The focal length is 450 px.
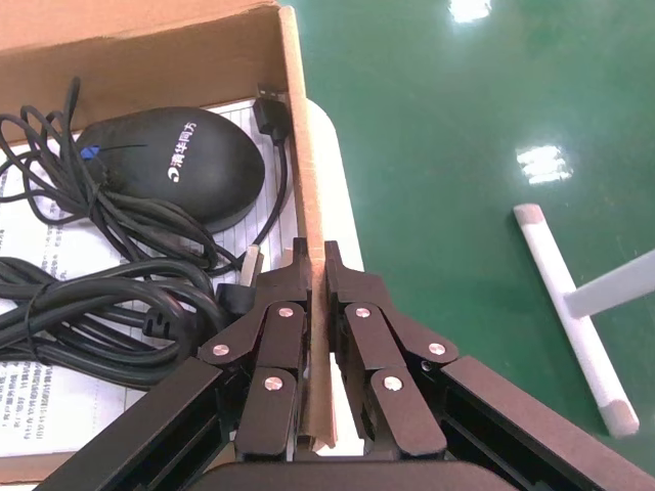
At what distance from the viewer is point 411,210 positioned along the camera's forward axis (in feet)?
3.611

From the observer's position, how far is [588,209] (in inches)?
44.93

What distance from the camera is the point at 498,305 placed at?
103.0cm

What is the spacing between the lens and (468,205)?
1.116 metres

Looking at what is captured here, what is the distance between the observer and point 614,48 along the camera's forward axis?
1318mm

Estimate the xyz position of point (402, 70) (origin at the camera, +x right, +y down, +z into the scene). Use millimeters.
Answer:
(202, -478, 1236)

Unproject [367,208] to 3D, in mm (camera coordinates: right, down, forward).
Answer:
(95, -90, 1094)

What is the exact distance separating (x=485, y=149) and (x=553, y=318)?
44.4 centimetres

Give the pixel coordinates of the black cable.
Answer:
(39,316)

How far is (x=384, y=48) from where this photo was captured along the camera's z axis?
1253 millimetres

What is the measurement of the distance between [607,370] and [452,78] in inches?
31.61

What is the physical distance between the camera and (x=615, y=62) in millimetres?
1303

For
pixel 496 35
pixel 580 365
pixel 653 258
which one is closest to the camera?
pixel 653 258

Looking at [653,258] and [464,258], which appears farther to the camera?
[464,258]

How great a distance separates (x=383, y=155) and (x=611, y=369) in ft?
2.238

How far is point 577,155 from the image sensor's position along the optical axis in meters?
1.192

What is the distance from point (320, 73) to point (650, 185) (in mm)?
885
